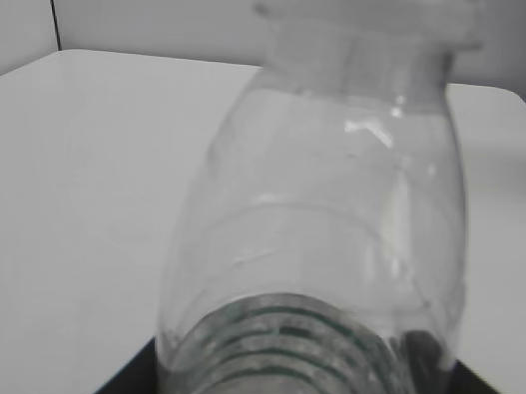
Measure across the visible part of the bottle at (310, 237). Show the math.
Actual span ~ 19.7 cm
Edge pixels: (178, 232), (465, 245)
Span in pixels = sqrt((465 - 178)**2 + (245 - 232)**2) = 287 px
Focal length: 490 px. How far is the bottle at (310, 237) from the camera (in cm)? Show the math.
Depth = focal length * actual span / span in pixels = 490 * 19.7 / 287 = 33.6 cm
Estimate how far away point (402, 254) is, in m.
0.33
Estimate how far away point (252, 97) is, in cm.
53.7
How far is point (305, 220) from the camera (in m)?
0.34
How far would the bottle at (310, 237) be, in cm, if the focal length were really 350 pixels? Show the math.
Depth = focal length * actual span / span in pixels = 350 * 19.7 / 287 = 24.0 cm
